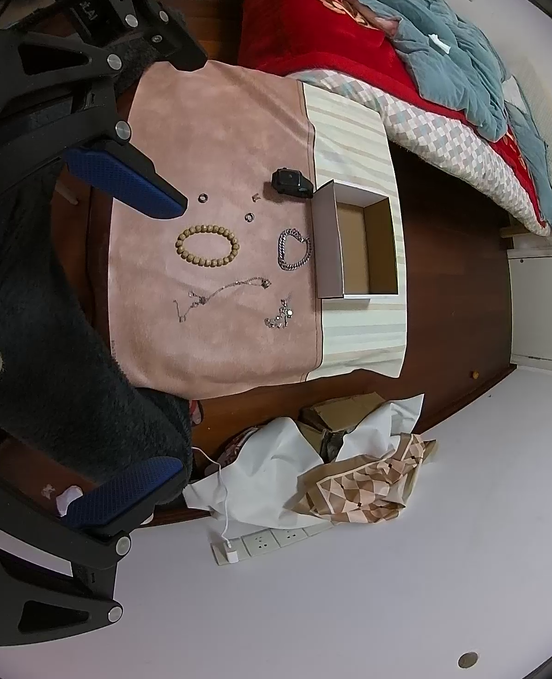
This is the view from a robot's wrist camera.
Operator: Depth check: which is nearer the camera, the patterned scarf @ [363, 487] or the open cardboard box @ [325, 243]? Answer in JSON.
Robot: {"value": "open cardboard box"}
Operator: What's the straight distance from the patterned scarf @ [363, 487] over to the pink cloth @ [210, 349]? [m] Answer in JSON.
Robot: {"value_m": 0.635}
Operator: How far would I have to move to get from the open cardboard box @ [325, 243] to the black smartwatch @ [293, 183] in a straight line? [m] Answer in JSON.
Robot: {"value_m": 0.105}
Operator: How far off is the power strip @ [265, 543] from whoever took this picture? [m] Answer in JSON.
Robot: {"value_m": 0.659}
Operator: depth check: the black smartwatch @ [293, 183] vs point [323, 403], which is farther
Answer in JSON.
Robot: {"value": "point [323, 403]"}
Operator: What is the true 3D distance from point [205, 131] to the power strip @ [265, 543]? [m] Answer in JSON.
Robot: {"value_m": 0.962}
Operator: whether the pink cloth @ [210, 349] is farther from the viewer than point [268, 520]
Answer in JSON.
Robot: {"value": false}
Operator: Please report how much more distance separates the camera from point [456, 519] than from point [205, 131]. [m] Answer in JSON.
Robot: {"value_m": 0.243}
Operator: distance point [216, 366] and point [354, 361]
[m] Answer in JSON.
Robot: {"value_m": 0.257}
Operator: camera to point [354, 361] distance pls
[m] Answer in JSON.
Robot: {"value_m": 0.513}
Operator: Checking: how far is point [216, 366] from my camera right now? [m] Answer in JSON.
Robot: {"value_m": 0.400}
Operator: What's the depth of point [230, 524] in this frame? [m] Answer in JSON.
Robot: {"value_m": 0.728}
